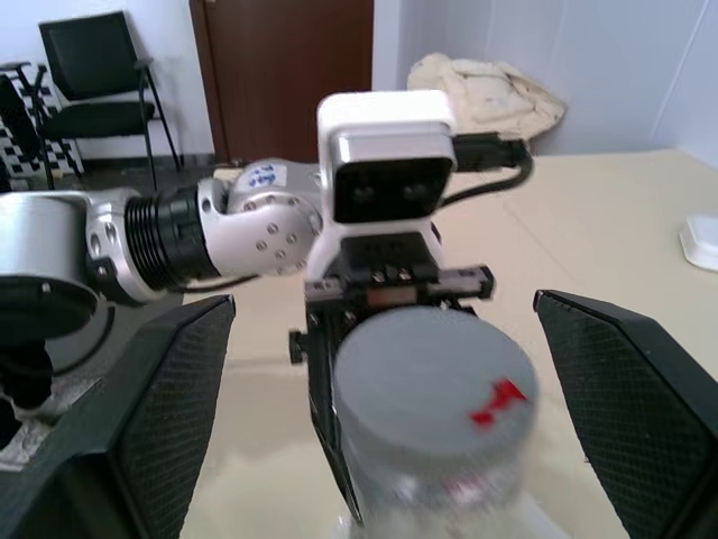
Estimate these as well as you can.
(1) depth from camera for the surface at (468, 310)
Measure in centimeters. Answer in JSON.
Solution: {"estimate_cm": 17.5}
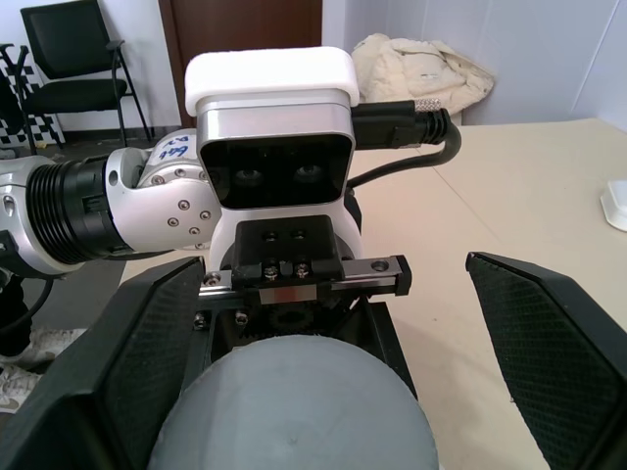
(2) depth from camera for the surface at (561, 411)
Measure in centimeters. Answer in JSON.
Solution: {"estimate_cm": 6.7}
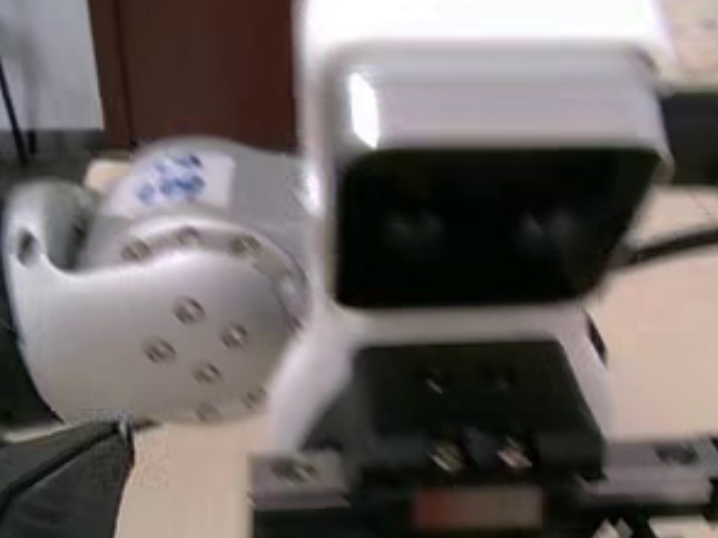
(3) depth from camera for the surface at (572, 287)
Measure in centimeters. Answer in JSON.
Solution: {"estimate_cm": 14.4}
